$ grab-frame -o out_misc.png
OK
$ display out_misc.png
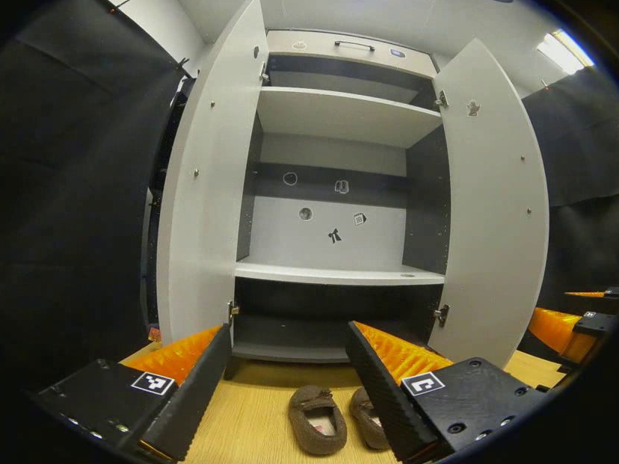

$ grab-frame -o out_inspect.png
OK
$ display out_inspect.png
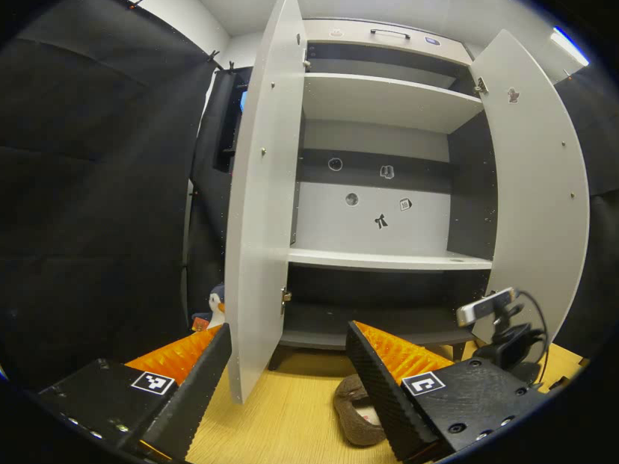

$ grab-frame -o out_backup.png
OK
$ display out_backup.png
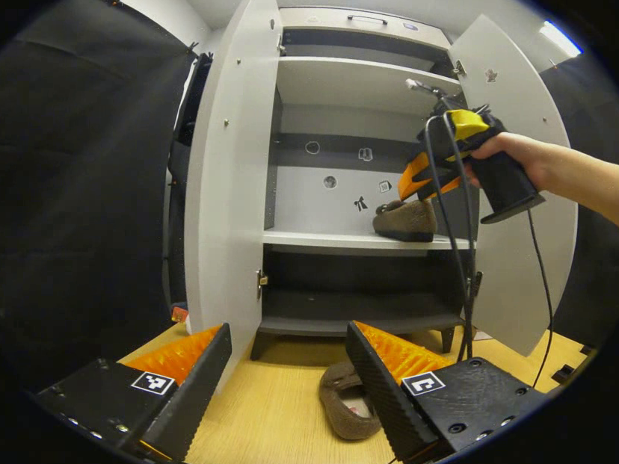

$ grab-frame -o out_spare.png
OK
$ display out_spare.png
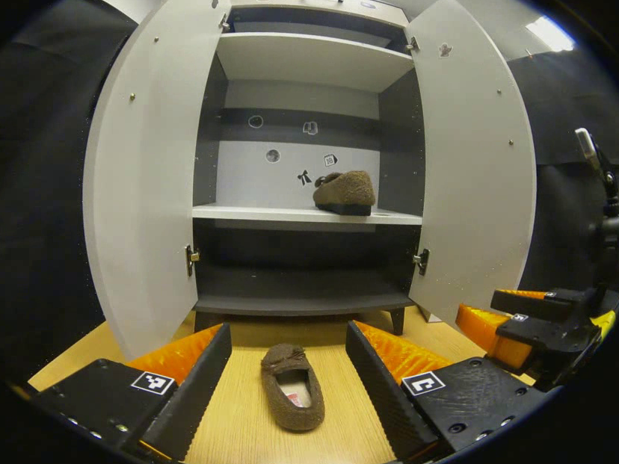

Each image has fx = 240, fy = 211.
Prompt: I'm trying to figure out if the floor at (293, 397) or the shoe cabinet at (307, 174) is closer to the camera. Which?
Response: Looks like the floor.

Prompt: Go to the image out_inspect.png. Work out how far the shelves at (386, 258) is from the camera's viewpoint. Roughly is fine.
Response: 19 inches or so.

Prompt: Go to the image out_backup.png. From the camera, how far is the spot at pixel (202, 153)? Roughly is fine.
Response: I'd say 7 inches.

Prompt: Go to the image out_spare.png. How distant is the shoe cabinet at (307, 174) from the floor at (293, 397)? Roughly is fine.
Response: ~26 inches

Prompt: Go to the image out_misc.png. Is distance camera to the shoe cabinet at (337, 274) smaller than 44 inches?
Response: Yes

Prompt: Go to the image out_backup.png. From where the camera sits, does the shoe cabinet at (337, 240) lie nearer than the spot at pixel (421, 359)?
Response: No

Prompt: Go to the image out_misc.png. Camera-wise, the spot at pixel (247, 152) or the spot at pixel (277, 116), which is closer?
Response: Looks like the spot at pixel (247, 152).

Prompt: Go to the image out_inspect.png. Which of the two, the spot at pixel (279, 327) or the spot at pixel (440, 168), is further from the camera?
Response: The spot at pixel (440, 168) sits farther back.

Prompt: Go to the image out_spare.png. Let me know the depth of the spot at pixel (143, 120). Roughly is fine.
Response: Around 8 inches.

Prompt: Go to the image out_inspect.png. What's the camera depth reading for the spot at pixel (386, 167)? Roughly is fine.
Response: It's about 29 inches away.

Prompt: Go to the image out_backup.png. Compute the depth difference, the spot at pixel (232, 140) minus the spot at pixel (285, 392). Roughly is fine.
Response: Depth difference is -4 inches.

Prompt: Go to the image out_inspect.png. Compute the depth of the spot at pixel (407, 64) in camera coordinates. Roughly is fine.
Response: 20 inches, roughly.

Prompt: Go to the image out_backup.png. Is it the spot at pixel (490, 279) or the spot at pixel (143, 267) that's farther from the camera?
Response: the spot at pixel (143, 267)

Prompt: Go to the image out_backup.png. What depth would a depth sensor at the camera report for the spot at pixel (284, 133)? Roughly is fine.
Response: Somewhere near 28 inches.

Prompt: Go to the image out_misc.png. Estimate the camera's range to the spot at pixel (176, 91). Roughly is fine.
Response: About 38 inches from the camera.

